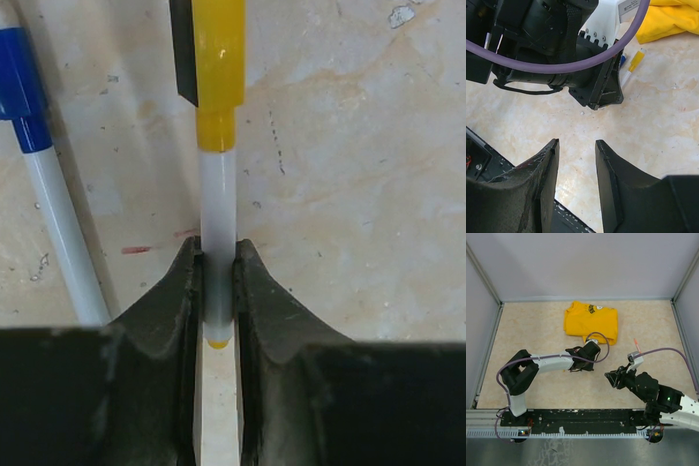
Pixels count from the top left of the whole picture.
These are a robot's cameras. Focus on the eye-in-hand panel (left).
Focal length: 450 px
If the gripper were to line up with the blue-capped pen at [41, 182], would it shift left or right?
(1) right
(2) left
(2)
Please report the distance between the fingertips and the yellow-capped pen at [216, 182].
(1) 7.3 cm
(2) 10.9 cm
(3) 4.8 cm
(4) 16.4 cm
(3)
